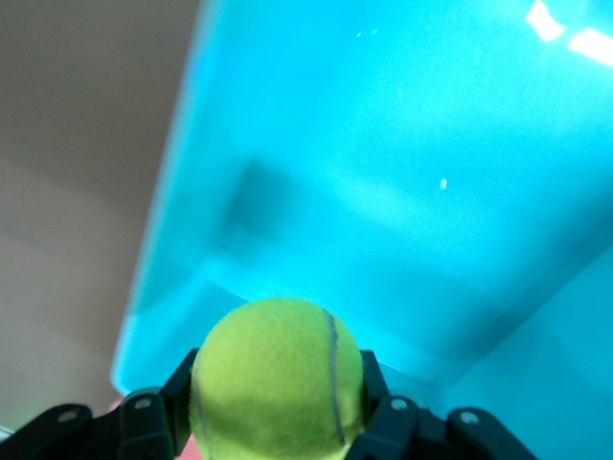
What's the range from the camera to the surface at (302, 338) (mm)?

132 millimeters

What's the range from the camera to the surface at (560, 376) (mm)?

215 millimeters

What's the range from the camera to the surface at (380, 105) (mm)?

206 millimeters

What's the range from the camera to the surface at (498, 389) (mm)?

253 millimeters

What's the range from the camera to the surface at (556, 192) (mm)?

215 millimeters

